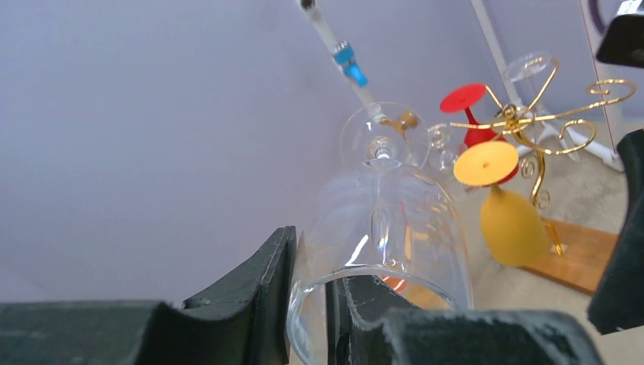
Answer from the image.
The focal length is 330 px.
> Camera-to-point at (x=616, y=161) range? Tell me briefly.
About 642mm.
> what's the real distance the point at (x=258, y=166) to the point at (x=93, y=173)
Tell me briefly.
Around 320mm.
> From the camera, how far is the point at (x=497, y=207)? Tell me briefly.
425mm from the camera.
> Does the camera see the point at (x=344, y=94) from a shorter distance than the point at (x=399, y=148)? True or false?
False.
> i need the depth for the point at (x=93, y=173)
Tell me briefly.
Roughly 638mm from the viewpoint.
